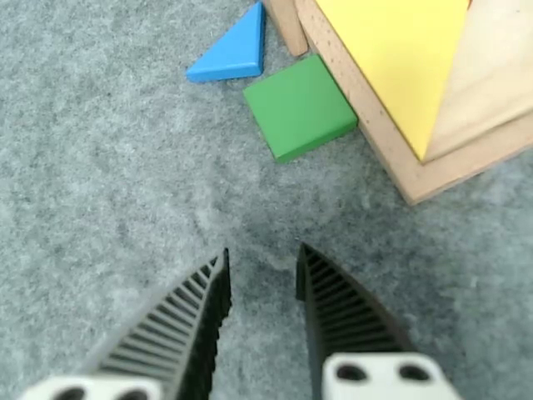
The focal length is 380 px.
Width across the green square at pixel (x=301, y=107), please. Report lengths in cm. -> 3.4 centimetres
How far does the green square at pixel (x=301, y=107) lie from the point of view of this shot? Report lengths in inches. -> 5.9 inches
